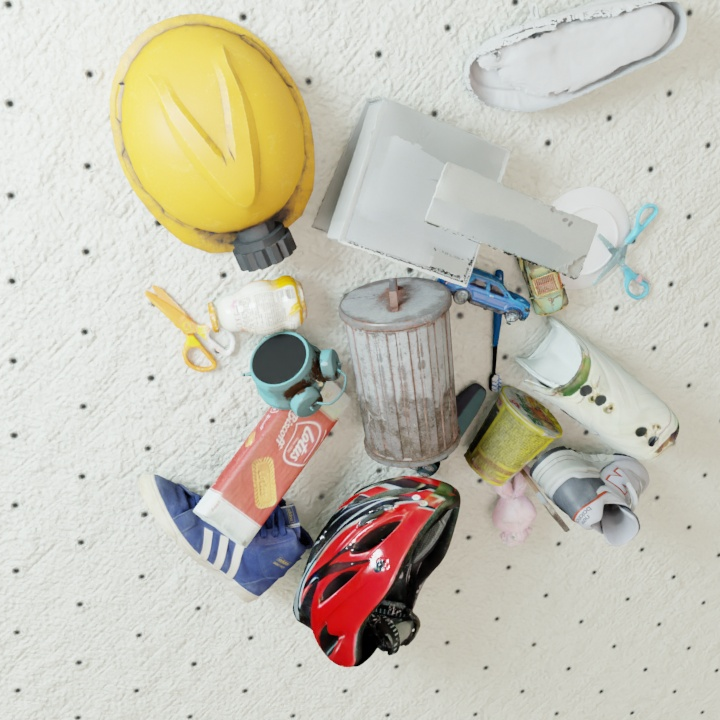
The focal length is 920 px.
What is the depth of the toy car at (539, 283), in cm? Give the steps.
Edge pixels: (525, 259), (543, 315)
Actual size across the view ≈ 7.4 cm
Size in the image = √((543 − 525)² + (315 − 259)²) = 59 px
Distance = focal length × actual size / size in the image = 920 × 7.4 / 59 = 115.4 cm
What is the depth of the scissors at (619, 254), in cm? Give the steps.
Edge pixels: (644, 203), (635, 300)
Actual size across the view ≈ 12.5 cm
Size in the image = √((644 − 635)² + (300 − 203)²) = 97 px
Distance = focal length × actual size / size in the image = 920 × 12.5 / 97 = 118.6 cm
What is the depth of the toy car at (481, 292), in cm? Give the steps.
Edge pixels: (443, 281), (529, 315)
Actual size across the view ≈ 11.2 cm
Size in the image = √((529 − 443)² + (315 − 281)²) = 92 px
Distance = focal length × actual size / size in the image = 920 × 11.2 / 92 = 112.0 cm
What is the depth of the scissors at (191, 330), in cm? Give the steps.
Edge pixels: (155, 285), (206, 372)
Actual size across the view ≈ 11.6 cm
Size in the image = √((206 − 155)² + (372 − 285)²) = 101 px
Distance = focal length × actual size / size in the image = 920 × 11.6 / 101 = 105.7 cm
